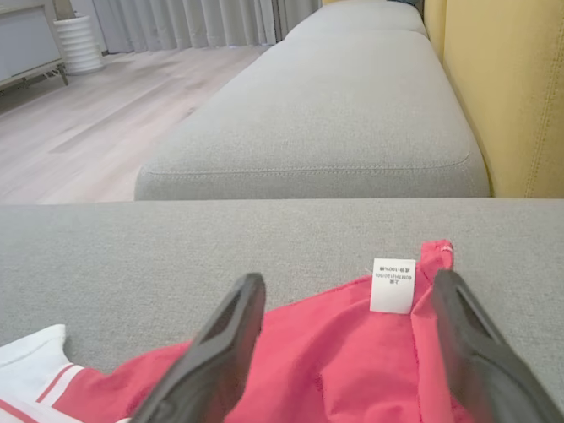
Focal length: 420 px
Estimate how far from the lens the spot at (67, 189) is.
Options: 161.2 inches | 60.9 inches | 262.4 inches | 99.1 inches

60.9 inches

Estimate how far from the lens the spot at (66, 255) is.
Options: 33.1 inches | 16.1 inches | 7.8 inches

16.1 inches

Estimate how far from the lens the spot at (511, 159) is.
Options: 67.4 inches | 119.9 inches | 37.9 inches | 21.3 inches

21.3 inches

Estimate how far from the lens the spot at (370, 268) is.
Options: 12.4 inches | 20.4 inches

12.4 inches

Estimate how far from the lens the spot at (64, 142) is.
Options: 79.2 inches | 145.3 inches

79.2 inches

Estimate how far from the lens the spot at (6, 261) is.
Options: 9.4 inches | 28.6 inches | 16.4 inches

16.4 inches

